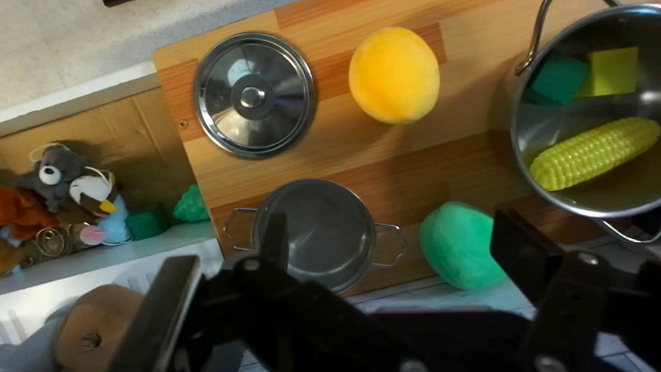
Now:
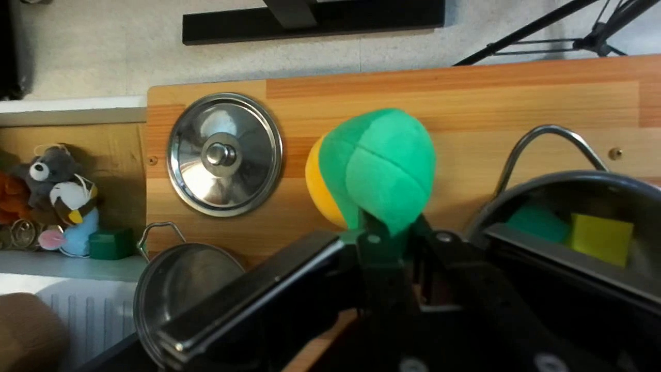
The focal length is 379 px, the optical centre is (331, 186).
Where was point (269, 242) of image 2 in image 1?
[323, 166]
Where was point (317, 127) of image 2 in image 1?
[338, 43]
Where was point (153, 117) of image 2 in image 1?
[167, 81]
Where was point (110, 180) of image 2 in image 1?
[122, 163]
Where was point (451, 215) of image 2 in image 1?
[480, 91]
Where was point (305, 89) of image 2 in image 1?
[314, 7]
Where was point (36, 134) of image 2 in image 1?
[24, 140]
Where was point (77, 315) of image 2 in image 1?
hidden
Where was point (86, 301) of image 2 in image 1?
hidden
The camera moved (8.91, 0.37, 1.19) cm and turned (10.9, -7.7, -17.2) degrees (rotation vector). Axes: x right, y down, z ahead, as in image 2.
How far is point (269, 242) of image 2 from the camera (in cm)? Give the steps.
In image 1: (323, 166)
Lens distortion: small
Corrected for the turn = (323, 166) rotated by (-10.9, 7.7, 17.2) degrees = (369, 244)
Disparity in x = 369 - 269 = 100 px
Pixels from centre = 369 - 331 = 38 px
Depth = (focal length · move right - pixels from centre · move ahead) / disparity = (379 · 8.91 - 38 · 1.19) / 100 = (3376.89 - 45.22) / 100 = 3331.67 / 100 = 33.3 cm
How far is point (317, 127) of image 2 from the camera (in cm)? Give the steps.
In image 1: (338, 43)
Lens distortion: small
Corrected for the turn = (338, 43) rotated by (-10.9, 7.7, 17.2) degrees = (418, 134)
Disparity in x = 418 - 317 = 101 px
Pixels from centre = 418 - 331 = 87 px
Depth = (focal length · move right - pixels from centre · move ahead) / disparity = (379 · 8.91 - 87 · 1.19) / 101 = (3376.89 - 103.53) / 101 = 3273.36 / 101 = 32.4 cm
